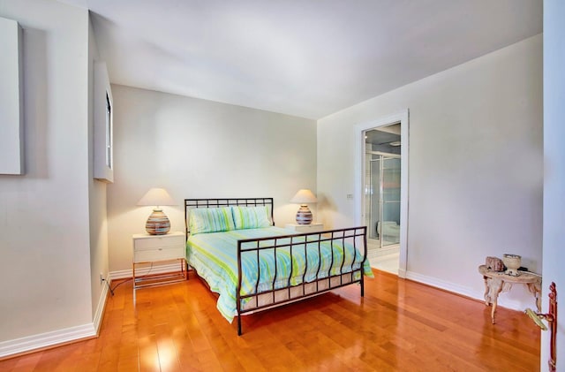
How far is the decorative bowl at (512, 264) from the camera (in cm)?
244.3
